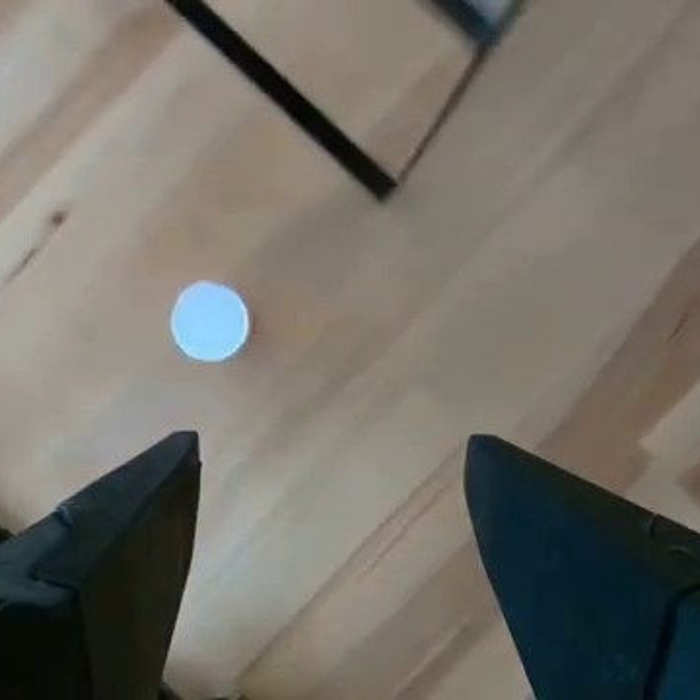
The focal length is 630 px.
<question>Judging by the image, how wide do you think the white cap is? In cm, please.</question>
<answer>around 2.7 cm</answer>
